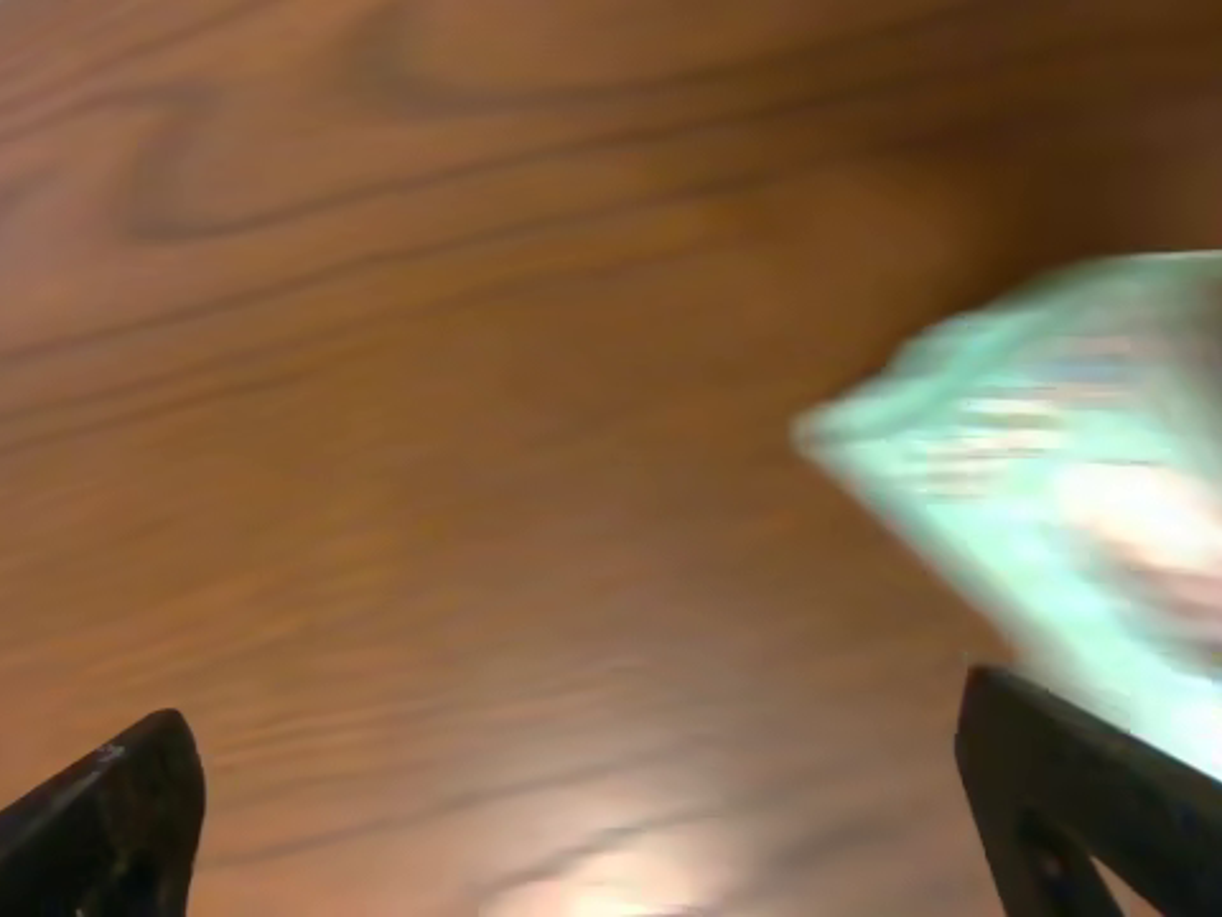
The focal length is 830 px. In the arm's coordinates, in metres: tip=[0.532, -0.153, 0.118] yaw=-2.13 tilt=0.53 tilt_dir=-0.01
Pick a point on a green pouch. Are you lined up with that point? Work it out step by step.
Green pouch: pixel (1065, 447)
Where the gripper would land: (697, 600)
Offset right in the picture ≈ 0.079 m
Offset up in the picture ≈ 0.039 m
Picture right, in the arm's axes = (cos(yaw), sin(yaw)) = (cos(-2.13), sin(-2.13)) = (-0.531, -0.848)
Picture up, in the arm's axes = (-sin(yaw), cos(yaw)) = (0.848, -0.531)
Move = offset right × picture right + offset up × picture up = 0.079 × (-0.531, -0.848) + 0.039 × (0.848, -0.531) = (-0.009, -0.088) m
Goal = tip + move = (0.532, -0.153) + (-0.009, -0.088) = (0.523, -0.241) m
Length of the move = √((-0.009)² + (-0.088)²) = 0.088 m
Lined up (within 0.02 m)? 0.088 ≥ 0.02, so no
